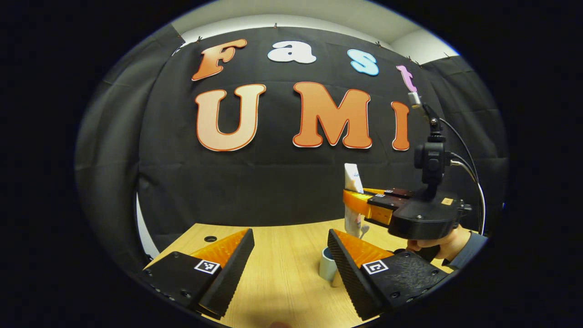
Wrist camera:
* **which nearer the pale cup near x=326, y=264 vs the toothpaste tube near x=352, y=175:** The toothpaste tube.
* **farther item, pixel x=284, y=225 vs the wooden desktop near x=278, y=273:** Pixel x=284, y=225.
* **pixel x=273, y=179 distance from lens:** 0.604 m.
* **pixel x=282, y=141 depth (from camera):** 0.582 m.
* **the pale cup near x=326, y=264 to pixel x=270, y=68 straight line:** 0.845 m.
